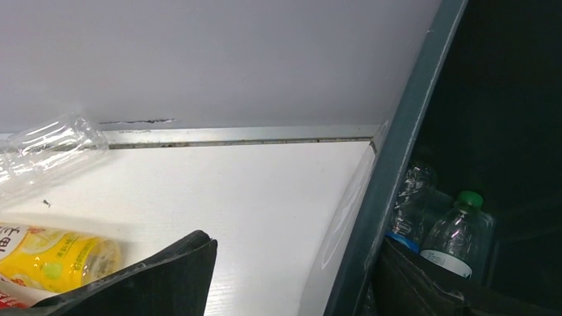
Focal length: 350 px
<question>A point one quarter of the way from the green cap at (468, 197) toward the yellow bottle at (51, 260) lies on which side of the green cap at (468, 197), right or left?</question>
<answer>left</answer>
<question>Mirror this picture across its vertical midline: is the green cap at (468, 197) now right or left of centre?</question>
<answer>left</answer>
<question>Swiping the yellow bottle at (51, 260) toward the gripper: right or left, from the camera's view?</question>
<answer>right</answer>
